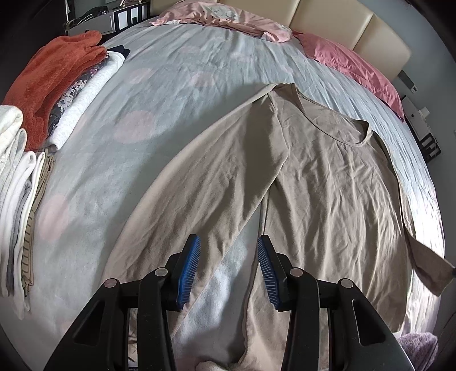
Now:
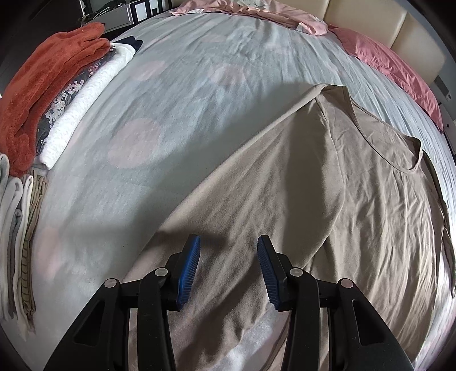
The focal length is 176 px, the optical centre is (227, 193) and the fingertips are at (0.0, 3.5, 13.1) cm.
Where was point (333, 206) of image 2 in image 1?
[277, 158]
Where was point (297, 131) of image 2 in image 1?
[252, 116]
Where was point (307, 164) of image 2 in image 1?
[258, 135]
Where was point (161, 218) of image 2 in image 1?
[159, 170]
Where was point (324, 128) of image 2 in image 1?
[272, 113]
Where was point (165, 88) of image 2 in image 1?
[154, 90]
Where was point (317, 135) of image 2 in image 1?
[266, 118]
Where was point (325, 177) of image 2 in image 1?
[271, 141]
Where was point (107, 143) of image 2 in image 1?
[111, 128]
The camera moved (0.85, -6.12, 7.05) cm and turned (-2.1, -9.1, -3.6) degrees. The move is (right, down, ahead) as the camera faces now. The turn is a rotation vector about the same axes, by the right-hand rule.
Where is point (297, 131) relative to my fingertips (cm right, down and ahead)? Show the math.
Match in image 1: (252, 116)
Lens distortion: too large to triangulate
Depth by eye ≈ 19.1 cm
Right of the camera ≈ 8.5 cm
Down from the camera ≈ -7.4 cm
From the fingertips = (right, down, depth) − fingertips = (8.5, -7.4, 19.1) − (0.0, 3.5, 13.1) = (8.5, -10.9, 6.0) cm
If I closed now, would that point be between the fingertips? no
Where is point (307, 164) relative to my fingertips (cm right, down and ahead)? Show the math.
Match in image 1: (258, 135)
Lens distortion: small
With the camera's turn undone = (258, 135) rotated by (2.1, 9.1, 3.6) degrees = (293, 128)
Parallax in y = 128 − 164 = -36 px
Pixels from centre = 128 − 193 = -65 px
Depth = (focal length × move down − pixels from centre × move ahead) / parallax = (176 × (-6.12) − (-65) × 7.05) / (-36) = (-1077.12 − (-458.25)) / (-36) = -618.87 / (-36) = 17.2 cm
Right of the camera ≈ 8.5 cm
Down from the camera ≈ -3.1 cm
From the fingertips = (right, down, depth) − fingertips = (8.5, -3.1, 17.2) − (0.0, 3.5, 13.1) = (8.5, -6.6, 4.1) cm
If I closed now, would that point be between the fingertips? no
